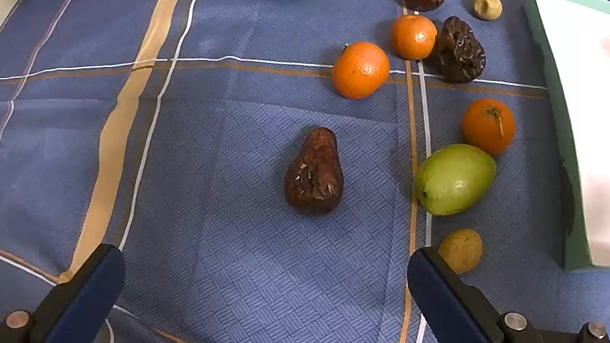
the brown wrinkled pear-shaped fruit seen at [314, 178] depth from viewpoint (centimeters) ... 18
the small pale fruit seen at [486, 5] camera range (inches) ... 8
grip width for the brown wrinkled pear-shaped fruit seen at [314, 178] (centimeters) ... 3
